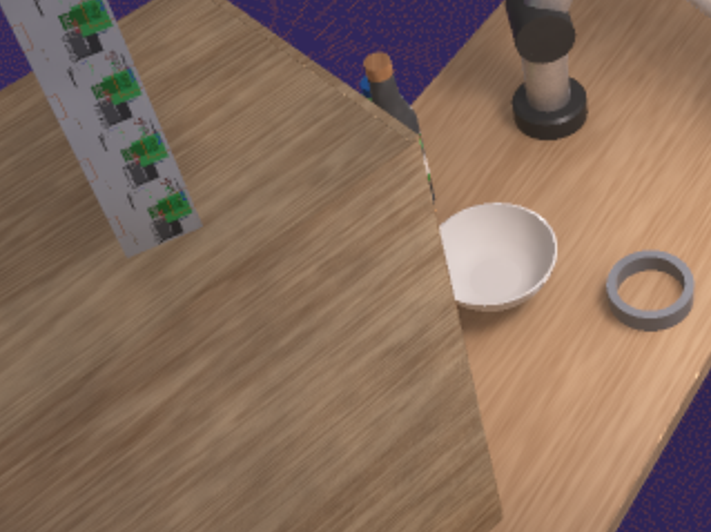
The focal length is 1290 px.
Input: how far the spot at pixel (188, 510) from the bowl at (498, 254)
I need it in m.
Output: Around 0.65 m
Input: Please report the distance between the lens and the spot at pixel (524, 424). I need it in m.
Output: Around 1.35 m
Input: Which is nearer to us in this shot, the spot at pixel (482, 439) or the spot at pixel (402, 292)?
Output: The spot at pixel (402, 292)
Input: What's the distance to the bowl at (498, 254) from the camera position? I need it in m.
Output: Around 1.50 m
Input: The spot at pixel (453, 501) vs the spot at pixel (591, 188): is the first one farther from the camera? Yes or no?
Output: No
